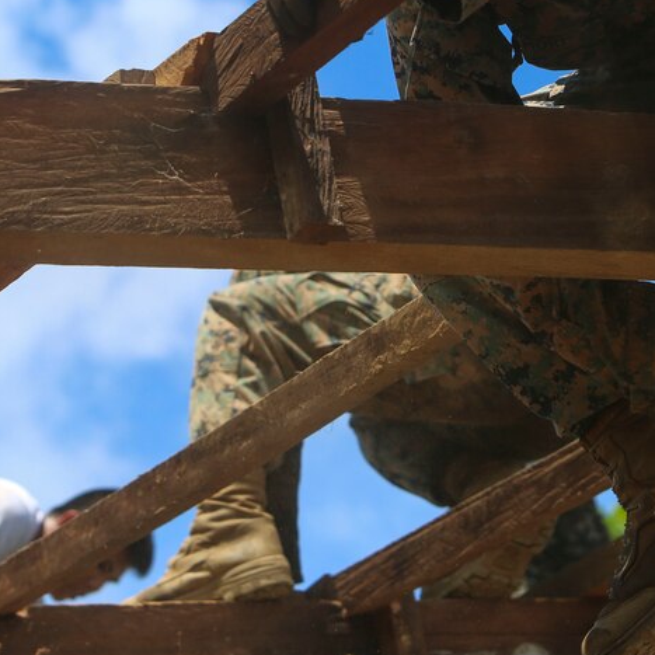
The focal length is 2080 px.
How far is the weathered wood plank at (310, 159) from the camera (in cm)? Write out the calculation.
Endpoints: (295, 86), (326, 241)
Actual span ≈ 26.1 cm
Span in pixels = sqrt((326 - 295)^2 + (241 - 86)^2) = 158 px
Distance = focal length * actual span / span in pixels = 2080 * 26.1 / 158 = 343.6 cm
